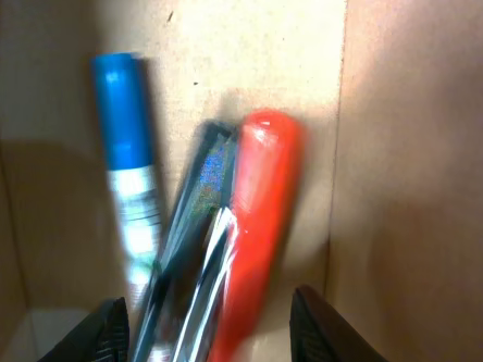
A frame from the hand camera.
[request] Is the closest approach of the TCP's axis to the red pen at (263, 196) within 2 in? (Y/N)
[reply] Y
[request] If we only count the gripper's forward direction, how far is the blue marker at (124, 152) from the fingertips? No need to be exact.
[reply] ~2 in
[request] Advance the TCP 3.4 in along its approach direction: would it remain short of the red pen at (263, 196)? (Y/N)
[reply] N
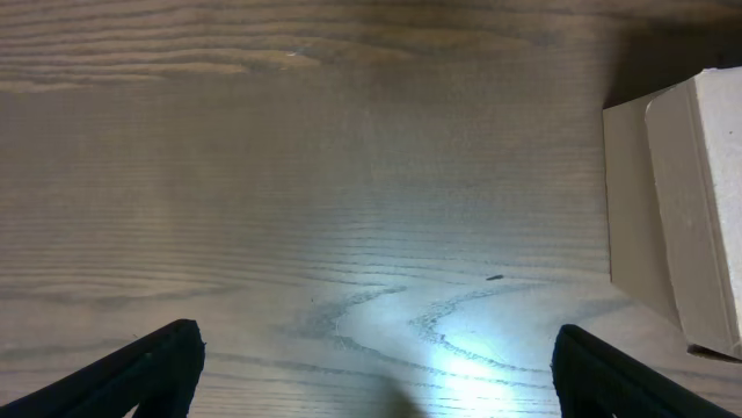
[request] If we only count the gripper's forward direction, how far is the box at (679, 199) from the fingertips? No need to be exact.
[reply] ~4 in
